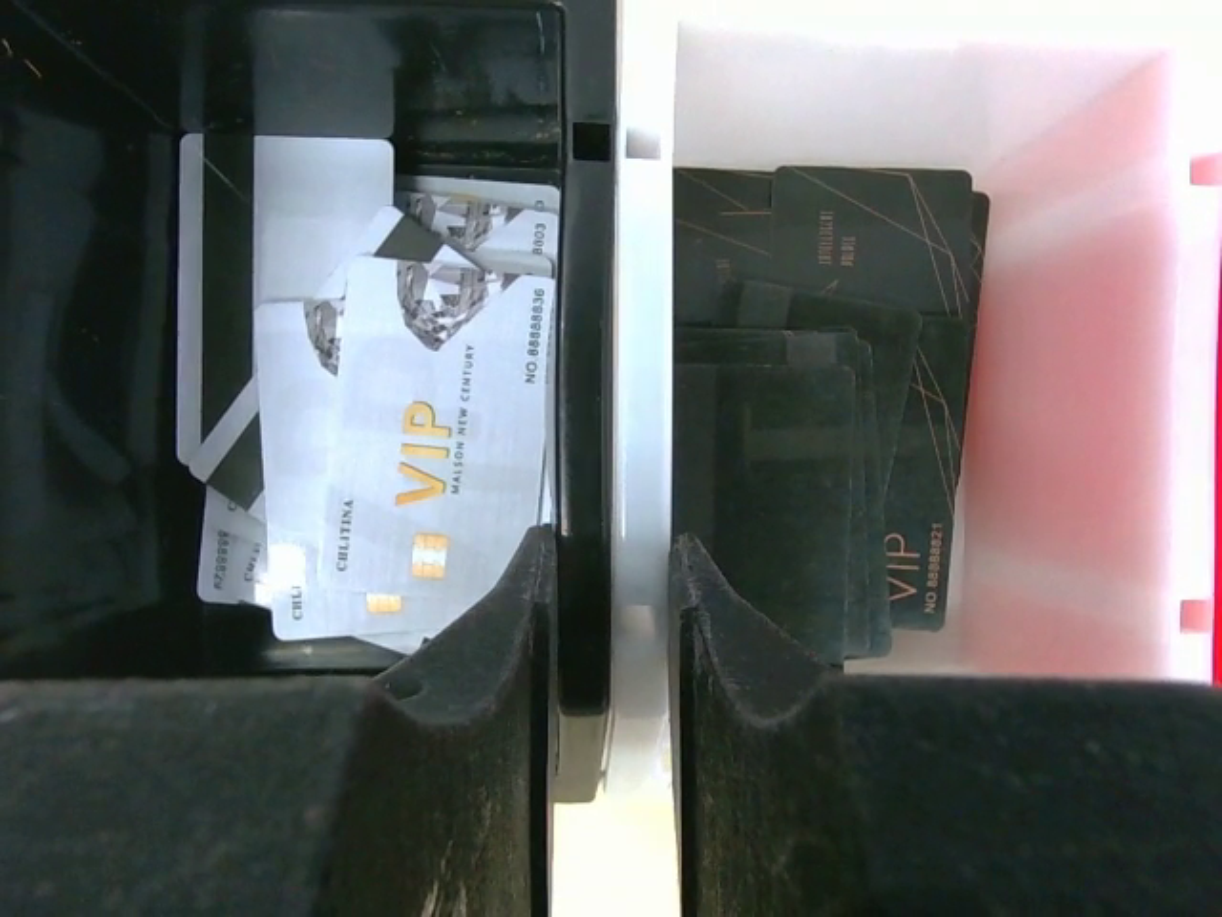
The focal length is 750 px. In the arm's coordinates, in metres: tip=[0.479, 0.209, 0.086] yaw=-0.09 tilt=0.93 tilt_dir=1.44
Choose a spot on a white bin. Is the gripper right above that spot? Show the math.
White bin: at (646, 285)
Spot straight below the gripper: (617, 548)
Offset right in the image ≈ 0.005 m
Offset up in the image ≈ 0.050 m
Image right, in the arm's axes = (cos(yaw), sin(yaw)) = (cos(-0.09), sin(-0.09)) = (0.996, -0.090)
Image up, in the arm's axes = (-sin(yaw), cos(yaw)) = (0.090, 0.996)
Move = offset right * image right + offset up * image up = 0.005 * (0.996, -0.090) + 0.050 * (0.090, 0.996) = (0.009, 0.049) m
New position = tip + move = (0.479, 0.209) + (0.009, 0.049) = (0.488, 0.258) m
Length of the move = sqrt(0.009^2 + 0.049^2) = 0.050 m
Lined up (within 0.02 m)? 0.050 >= 0.02, so no
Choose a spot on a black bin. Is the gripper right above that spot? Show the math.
Black bin: at (583, 285)
Spot straight below the gripper: (617, 548)
Offset right in the image ≈ -0.006 m
Offset up in the image ≈ 0.050 m
Image right, in the arm's axes = (cos(yaw), sin(yaw)) = (cos(-0.09), sin(-0.09)) = (0.996, -0.090)
Image up, in the arm's axes = (-sin(yaw), cos(yaw)) = (0.090, 0.996)
Move = offset right * image right + offset up * image up = -0.006 * (0.996, -0.090) + 0.050 * (0.090, 0.996) = (-0.001, 0.050) m
New position = tip + move = (0.479, 0.209) + (-0.001, 0.050) = (0.478, 0.259) m
Length of the move = sqrt((-0.001)^2 + 0.050^2) = 0.050 m
Lined up (within 0.02 m)? 0.050 >= 0.02, so no
